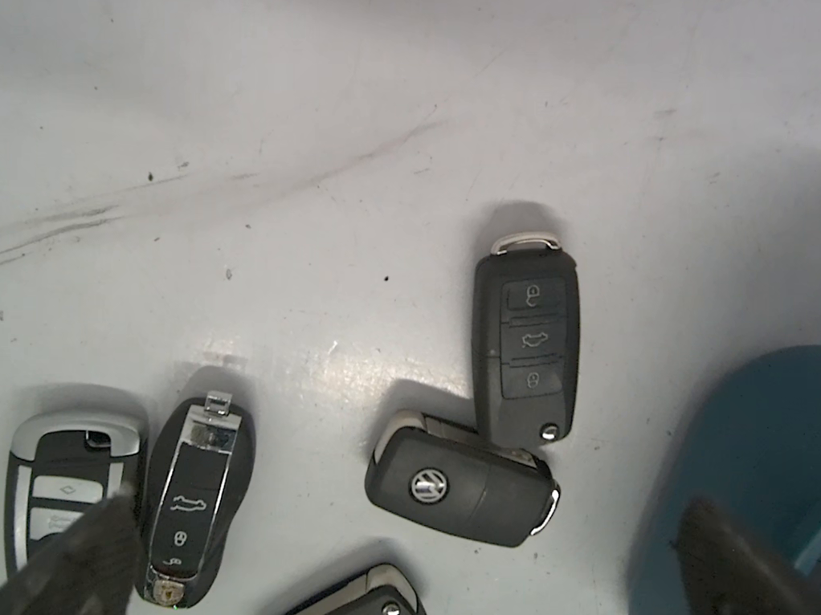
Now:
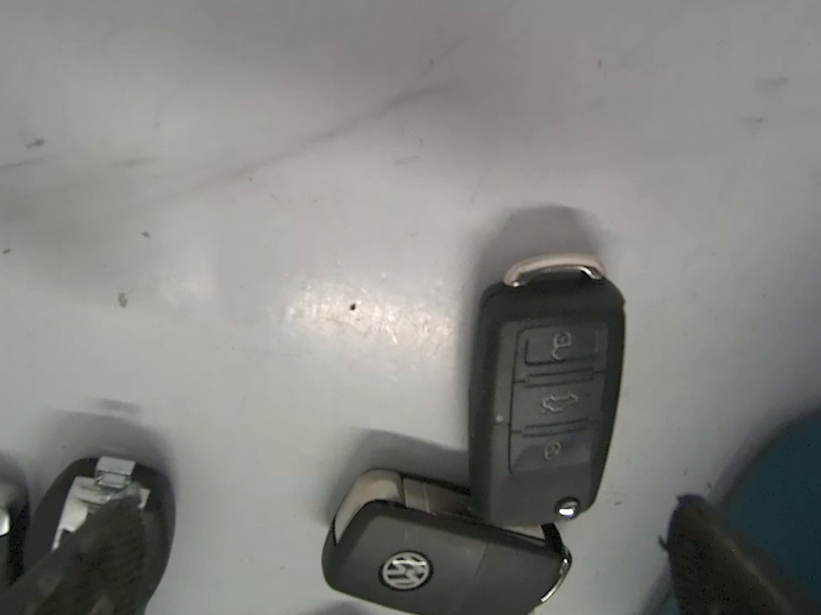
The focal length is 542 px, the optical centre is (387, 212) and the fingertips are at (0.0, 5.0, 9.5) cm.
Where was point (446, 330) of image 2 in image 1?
[453, 295]
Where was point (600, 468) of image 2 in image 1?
[571, 398]
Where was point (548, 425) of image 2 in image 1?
[528, 358]
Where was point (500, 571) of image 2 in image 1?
[502, 491]
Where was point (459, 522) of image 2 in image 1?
[469, 447]
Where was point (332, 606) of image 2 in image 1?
[371, 542]
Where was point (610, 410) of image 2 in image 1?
[573, 349]
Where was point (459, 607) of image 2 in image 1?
[472, 523]
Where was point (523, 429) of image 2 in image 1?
[510, 361]
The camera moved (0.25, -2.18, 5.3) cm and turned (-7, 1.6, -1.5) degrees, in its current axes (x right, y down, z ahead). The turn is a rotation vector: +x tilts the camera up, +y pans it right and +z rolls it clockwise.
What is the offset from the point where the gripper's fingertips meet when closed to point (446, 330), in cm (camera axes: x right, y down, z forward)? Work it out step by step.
In image 1: (453, 295)
Lens distortion: small
With the camera's turn undone = (453, 295) rotated by (7, -1.6, 1.5) degrees = (436, 229)
Disparity in y = 229 − 330 = -101 px
Pixels from centre = 229 − 212 = 17 px
Depth = (focal length × move down − pixels from centre × move ahead) / disparity = (542 × (-2.18) − 17 × 5.3) / (-101) = (-1181.56 − 90.1) / (-101) = -1271.66 / (-101) = 12.6 cm
Right of the camera = (x − centre x) × depth / focal length = (446 − 387) × 12.6 / 542 = 1.4 cm
Down from the camera = (y − centre y) × depth / focal length = (330 − 212) × 12.6 / 542 = 2.7 cm
Offset = (right, down, depth) − fingertips = (1.4, 2.7, 12.6) − (0.0, 5.0, 9.5) = (1.4, -2.3, 3.1) cm
Between the fingers? no
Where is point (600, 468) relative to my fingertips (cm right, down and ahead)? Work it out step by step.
In image 1: (571, 398)
Lens distortion: small
With the camera's turn undone = (571, 398) rotated by (7, -1.6, 1.5) degrees = (545, 330)
Disparity in y = 330 − 468 = -138 px
Pixels from centre = 330 − 212 = 118 px
Depth = (focal length × move down − pixels from centre × move ahead) / disparity = (542 × (-2.18) − 118 × 5.3) / (-138) = (-1181.56 − 625.4) / (-138) = -1806.96 / (-138) = 13.1 cm
Right of the camera ≈ 5.1 cm
Down from the camera ≈ 5.8 cm
Offset = (right, down, depth) − fingertips = (5.1, 5.8, 13.1) − (0.0, 5.0, 9.5) = (5.1, 0.8, 3.6) cm
Between the fingers? no
